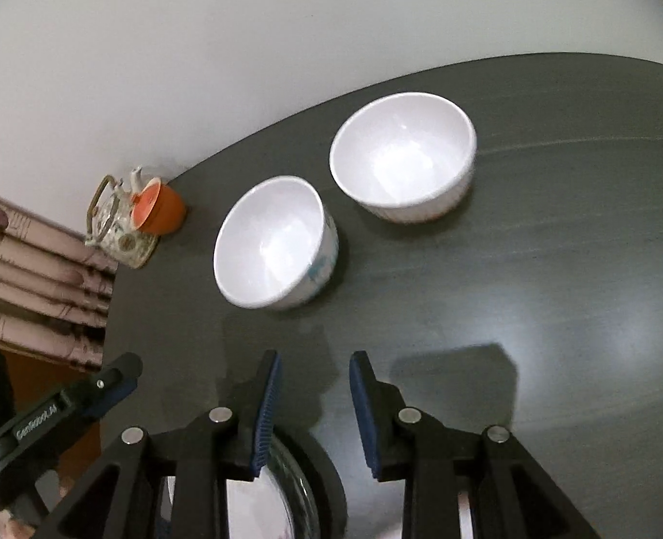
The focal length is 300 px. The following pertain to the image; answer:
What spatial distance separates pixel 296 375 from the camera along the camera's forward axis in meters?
0.27

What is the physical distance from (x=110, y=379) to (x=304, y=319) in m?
0.18

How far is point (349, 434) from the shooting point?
226 mm

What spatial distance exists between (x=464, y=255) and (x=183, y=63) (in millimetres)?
404

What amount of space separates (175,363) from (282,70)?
16.18 inches

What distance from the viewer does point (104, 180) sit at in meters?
0.45

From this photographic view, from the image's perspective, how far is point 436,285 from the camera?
9.31 inches

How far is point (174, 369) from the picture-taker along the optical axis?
0.35 metres

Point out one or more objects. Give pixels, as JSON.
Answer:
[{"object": "curtain", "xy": [20, 254]}]

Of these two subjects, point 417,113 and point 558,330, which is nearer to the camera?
point 558,330

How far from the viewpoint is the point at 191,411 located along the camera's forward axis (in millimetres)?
309

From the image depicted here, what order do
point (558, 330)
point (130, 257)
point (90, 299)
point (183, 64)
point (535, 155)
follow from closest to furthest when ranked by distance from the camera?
point (558, 330) < point (535, 155) < point (183, 64) < point (130, 257) < point (90, 299)

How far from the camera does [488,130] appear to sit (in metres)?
0.26

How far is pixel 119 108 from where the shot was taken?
0.34 m

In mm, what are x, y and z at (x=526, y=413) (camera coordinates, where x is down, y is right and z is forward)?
(104, 146, 167)

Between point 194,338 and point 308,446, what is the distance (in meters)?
0.20

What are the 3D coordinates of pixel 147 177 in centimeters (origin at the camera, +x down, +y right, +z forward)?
(-18.6, -36.4, 49.2)

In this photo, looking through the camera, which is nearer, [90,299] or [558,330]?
[558,330]
